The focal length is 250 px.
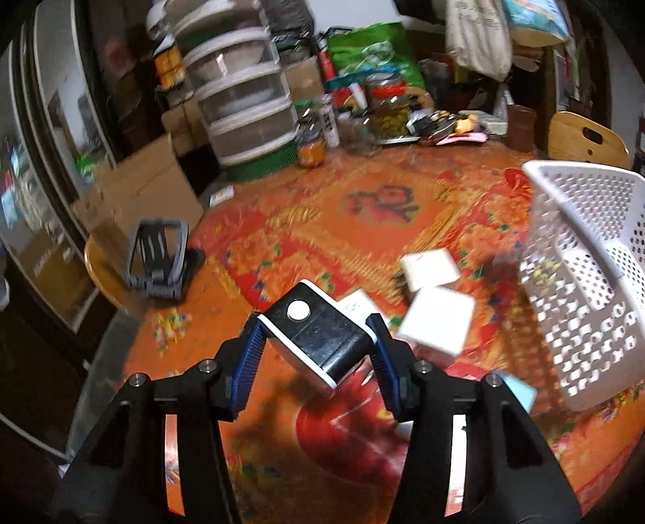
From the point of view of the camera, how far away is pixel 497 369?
0.542 feet

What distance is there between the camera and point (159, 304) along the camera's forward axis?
1.172 feet

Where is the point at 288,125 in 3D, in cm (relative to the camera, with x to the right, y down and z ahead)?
(-7.4, -36.1, 62.2)

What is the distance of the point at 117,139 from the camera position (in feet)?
2.976

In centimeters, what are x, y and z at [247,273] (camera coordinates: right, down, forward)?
(-9.9, 2.8, 35.7)

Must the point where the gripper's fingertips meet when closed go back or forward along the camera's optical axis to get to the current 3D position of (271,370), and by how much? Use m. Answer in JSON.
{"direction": "forward", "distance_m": 0.103}

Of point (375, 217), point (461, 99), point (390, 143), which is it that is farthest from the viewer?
point (461, 99)

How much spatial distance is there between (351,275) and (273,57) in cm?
61.8

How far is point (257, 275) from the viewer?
350 millimetres

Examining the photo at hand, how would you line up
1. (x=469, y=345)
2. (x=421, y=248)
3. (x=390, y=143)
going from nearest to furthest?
1. (x=469, y=345)
2. (x=421, y=248)
3. (x=390, y=143)

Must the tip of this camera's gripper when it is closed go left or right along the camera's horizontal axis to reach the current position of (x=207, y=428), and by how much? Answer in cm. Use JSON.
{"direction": "left", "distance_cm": 2.7}

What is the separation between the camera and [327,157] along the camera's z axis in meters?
0.635

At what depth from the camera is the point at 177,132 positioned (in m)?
0.997

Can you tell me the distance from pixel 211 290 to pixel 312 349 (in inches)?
11.63

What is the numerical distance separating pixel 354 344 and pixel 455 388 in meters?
0.046

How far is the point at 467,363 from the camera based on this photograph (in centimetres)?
18.2

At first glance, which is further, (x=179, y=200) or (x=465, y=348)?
(x=179, y=200)

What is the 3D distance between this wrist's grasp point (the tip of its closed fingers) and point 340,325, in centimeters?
3.0

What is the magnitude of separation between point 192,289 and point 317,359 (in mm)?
336

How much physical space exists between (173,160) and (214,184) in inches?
10.72

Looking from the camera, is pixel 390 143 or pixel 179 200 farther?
pixel 390 143

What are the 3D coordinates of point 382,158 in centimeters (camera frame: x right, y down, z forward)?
(16.4, -23.4, 55.3)

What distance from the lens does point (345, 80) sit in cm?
95.4

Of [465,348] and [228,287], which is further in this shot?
[228,287]

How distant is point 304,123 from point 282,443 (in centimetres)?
67.2

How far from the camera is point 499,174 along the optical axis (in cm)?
39.2

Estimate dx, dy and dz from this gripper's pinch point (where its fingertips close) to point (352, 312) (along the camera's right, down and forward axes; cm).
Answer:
(3.4, 1.7, 8.8)
